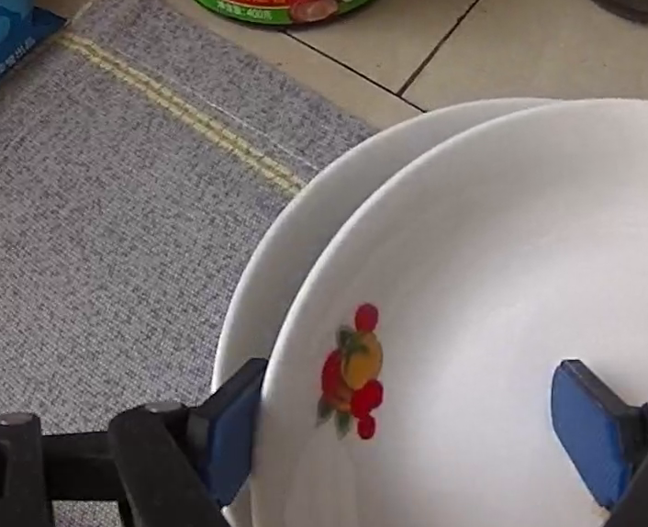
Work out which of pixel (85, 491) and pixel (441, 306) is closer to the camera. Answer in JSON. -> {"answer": "pixel (85, 491)"}
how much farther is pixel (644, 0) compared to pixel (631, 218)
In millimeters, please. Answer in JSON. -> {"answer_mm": 82}
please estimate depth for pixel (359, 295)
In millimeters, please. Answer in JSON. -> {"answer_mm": 145}
